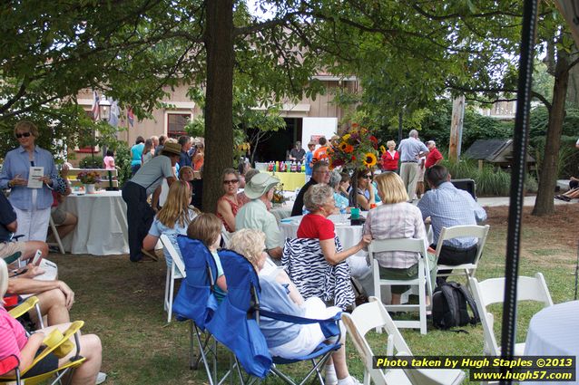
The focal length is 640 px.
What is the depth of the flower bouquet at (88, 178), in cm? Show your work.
Edge pixels: (77, 177), (100, 177)
Physical span ≈ 35.7 cm
Span in pixels = 100 - 77 = 23 px
Depth = focal length × physical span / span in pixels = 640 × 35.7 / 23 = 993.4 cm
